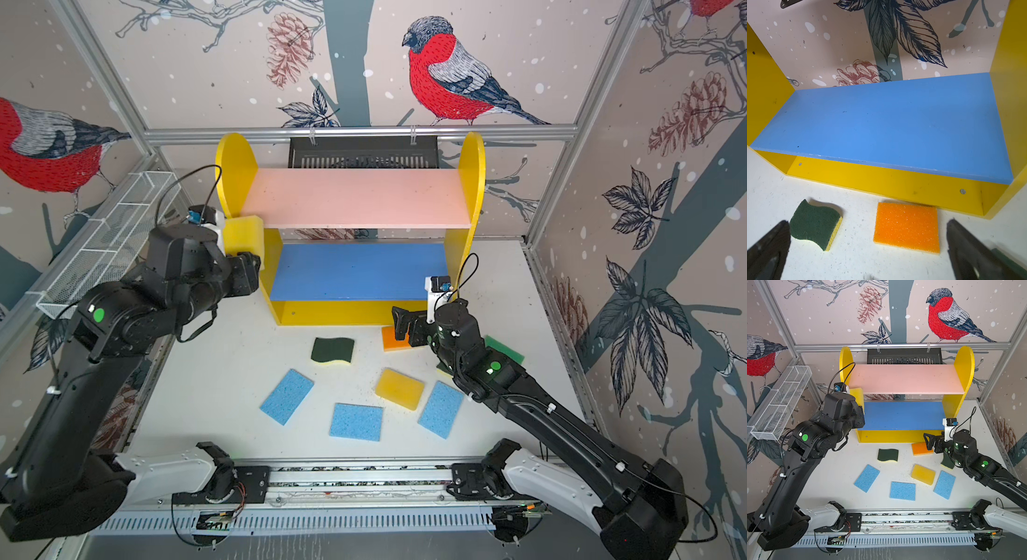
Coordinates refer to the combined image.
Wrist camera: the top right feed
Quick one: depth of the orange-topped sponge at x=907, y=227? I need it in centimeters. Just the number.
28.9

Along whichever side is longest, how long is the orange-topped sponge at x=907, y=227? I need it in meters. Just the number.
0.113

